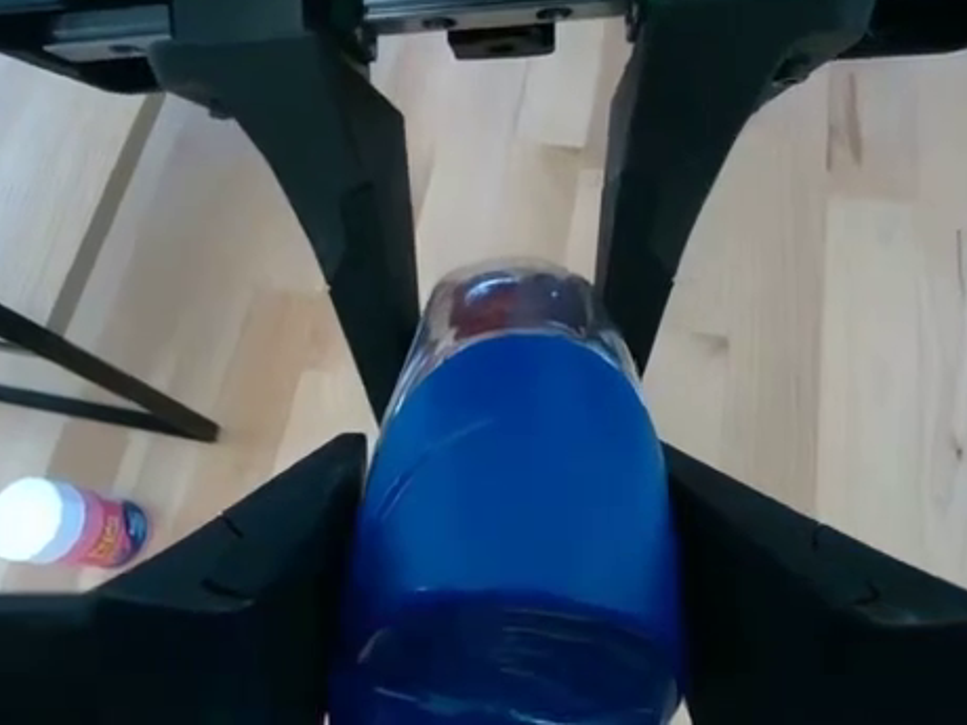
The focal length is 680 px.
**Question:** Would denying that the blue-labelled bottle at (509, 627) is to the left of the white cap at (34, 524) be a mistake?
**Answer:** No.

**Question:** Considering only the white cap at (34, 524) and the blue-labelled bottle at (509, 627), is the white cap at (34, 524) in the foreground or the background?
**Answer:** The background.

